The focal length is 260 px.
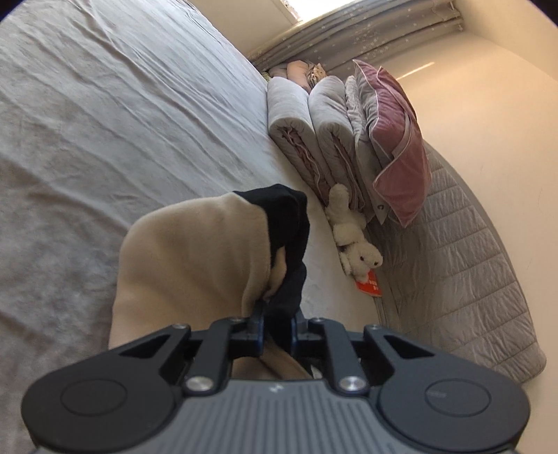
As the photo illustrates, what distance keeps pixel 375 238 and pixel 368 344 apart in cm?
113.3

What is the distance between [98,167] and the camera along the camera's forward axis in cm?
21.1

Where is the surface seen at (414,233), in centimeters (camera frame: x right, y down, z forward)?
(61.6, -5.5, 104.1)

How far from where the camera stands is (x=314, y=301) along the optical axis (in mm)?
526

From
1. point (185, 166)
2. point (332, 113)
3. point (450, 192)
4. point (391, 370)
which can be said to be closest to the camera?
point (391, 370)

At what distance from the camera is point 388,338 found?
0.084 m

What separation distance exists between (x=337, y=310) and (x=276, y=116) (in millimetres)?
615

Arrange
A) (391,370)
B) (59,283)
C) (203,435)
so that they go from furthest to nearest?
(59,283)
(391,370)
(203,435)

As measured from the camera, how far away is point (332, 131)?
30.10 inches

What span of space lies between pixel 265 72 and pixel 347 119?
1576mm

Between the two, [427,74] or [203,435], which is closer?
[203,435]

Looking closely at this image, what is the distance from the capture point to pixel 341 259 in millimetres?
785

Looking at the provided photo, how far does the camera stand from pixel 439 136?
4.181 feet

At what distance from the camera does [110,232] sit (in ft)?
0.662

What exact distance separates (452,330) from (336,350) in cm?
98.3

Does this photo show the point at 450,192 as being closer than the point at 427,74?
Yes

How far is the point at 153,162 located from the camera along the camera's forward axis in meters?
0.288

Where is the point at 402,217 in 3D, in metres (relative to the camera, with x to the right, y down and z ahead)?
(0.472, -0.104, 0.881)

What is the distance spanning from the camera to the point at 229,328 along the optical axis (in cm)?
9.3

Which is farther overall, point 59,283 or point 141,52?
point 141,52

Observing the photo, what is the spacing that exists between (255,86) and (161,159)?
0.920 metres

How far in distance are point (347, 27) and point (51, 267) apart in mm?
2626

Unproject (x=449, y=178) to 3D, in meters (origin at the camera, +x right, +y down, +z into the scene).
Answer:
(0.896, -0.343, 1.095)
